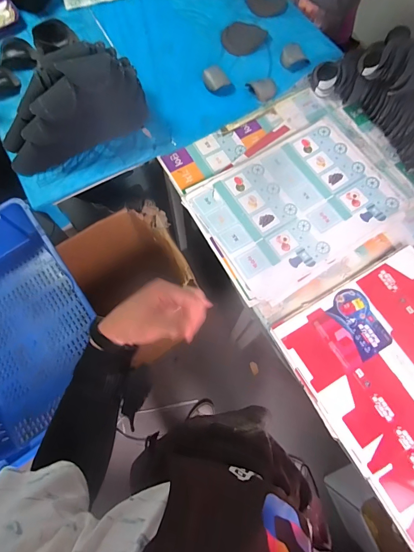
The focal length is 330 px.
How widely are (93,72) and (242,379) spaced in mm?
1442

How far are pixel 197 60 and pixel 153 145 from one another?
41.5cm

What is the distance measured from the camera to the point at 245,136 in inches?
44.53

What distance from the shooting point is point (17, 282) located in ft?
3.623

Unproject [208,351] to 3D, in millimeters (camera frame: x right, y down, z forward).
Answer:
(6, 385, 1704)

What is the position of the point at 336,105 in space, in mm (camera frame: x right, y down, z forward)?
(458, -607, 1183)

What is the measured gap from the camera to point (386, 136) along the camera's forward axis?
1.143 metres

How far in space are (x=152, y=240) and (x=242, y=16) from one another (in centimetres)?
95.0

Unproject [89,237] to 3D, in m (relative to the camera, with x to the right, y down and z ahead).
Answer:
(-0.435, -0.144, 1.208)

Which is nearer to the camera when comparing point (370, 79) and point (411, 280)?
point (411, 280)

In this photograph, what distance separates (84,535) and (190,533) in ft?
0.289

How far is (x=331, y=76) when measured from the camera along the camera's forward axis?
1.161m

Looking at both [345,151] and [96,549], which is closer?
[96,549]

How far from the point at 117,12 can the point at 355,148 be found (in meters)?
1.097

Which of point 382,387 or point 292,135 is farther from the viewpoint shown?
point 292,135

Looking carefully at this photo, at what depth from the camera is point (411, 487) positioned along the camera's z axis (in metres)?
0.813

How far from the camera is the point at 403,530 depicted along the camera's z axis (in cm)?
78.7

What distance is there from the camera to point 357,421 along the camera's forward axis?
2.744ft

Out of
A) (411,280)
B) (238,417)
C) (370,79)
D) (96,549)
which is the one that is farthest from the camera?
(370,79)

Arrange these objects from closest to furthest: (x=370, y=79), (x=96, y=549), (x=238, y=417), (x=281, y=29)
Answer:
(x=96, y=549) → (x=238, y=417) → (x=370, y=79) → (x=281, y=29)

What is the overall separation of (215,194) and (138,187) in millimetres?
1036

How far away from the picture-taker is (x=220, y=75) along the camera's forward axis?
1.152 meters

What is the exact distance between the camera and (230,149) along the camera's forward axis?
3.607 feet
